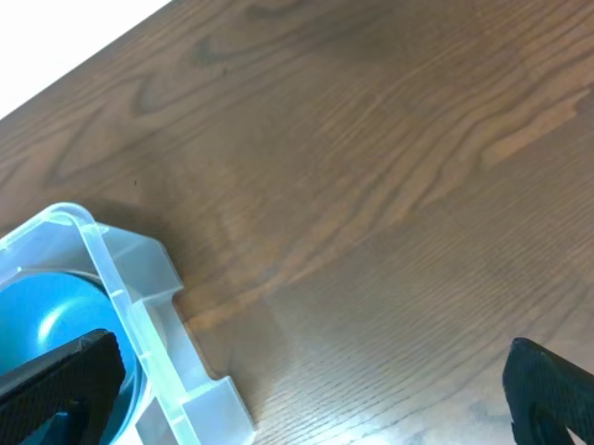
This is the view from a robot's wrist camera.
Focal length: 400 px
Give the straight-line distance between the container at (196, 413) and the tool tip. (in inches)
It's 10.2 in.
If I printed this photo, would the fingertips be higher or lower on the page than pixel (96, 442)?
The fingertips are higher in the photo.
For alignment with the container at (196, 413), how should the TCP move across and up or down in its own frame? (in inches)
The gripper should go 3.4 in to the left and 7.6 in down.
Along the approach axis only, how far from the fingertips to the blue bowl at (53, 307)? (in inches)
Looks like 9.7 in.
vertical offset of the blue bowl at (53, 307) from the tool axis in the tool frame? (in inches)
Move 6.6 in down.
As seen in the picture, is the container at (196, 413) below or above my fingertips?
In the picture, the container at (196, 413) is below the fingertips.
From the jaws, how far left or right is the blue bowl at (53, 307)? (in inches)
Estimate: 9.9 in to the left.
